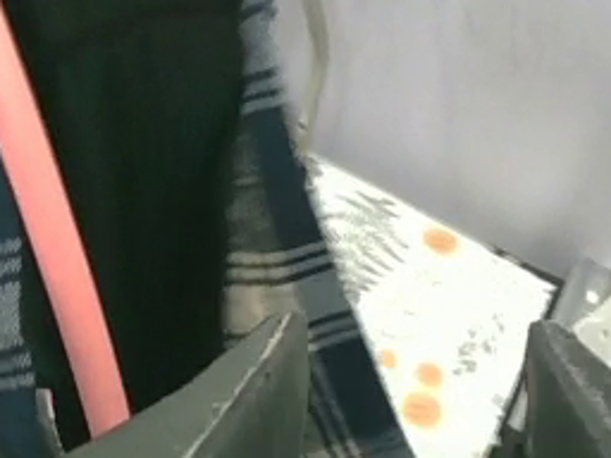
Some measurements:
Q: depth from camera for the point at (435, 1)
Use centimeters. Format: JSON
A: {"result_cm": 88.0}
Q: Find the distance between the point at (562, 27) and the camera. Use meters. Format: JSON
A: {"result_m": 0.838}
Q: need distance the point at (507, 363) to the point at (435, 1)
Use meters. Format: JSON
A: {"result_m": 0.347}
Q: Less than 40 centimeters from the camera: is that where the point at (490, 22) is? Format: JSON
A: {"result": false}
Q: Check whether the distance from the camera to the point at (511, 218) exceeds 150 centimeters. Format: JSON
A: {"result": false}
